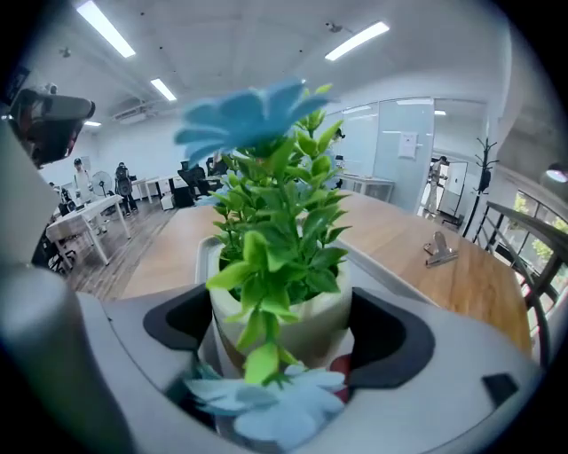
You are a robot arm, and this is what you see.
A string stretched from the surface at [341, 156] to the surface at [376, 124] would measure 126cm.
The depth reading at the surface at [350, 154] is 304cm.
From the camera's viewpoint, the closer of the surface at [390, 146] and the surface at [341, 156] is the surface at [390, 146].
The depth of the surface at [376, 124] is 213cm.
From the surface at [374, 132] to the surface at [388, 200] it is 154cm.
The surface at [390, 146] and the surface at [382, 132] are 36cm apart.
